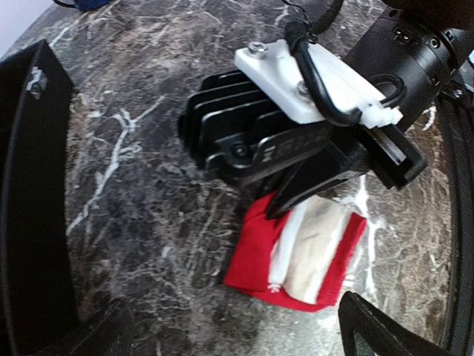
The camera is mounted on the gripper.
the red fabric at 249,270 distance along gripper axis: 0.059 m
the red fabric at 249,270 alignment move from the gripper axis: right: 0.009 m, then down: 0.032 m
